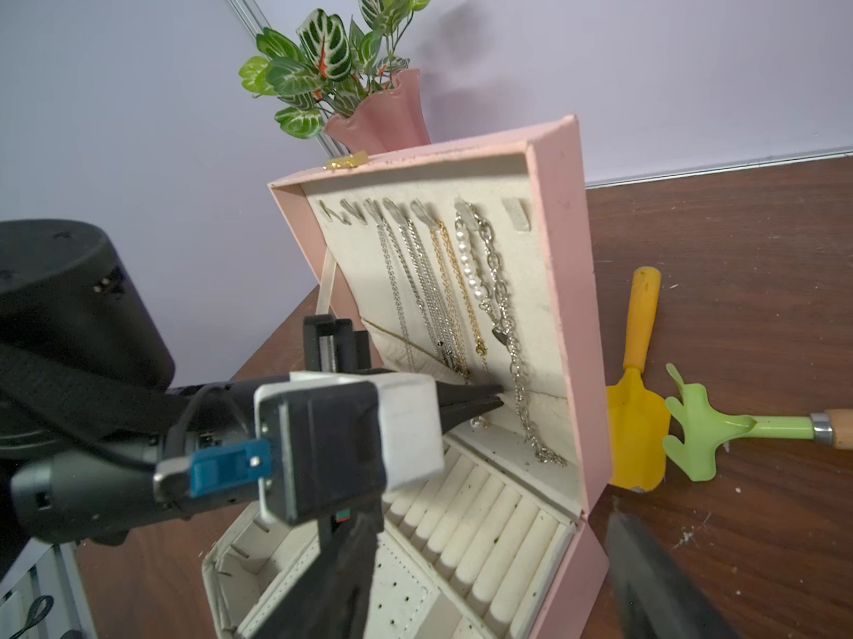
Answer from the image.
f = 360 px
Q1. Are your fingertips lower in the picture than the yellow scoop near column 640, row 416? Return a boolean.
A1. true

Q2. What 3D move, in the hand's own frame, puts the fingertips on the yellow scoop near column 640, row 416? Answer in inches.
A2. right by 5.0 inches, down by 4.0 inches and forward by 6.3 inches

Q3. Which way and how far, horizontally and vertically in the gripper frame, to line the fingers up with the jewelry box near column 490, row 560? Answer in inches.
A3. right by 0.3 inches and down by 4.5 inches

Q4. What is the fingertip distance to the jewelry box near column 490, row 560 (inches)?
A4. approx. 5.1 inches

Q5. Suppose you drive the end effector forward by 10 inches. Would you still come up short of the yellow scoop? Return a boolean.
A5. false

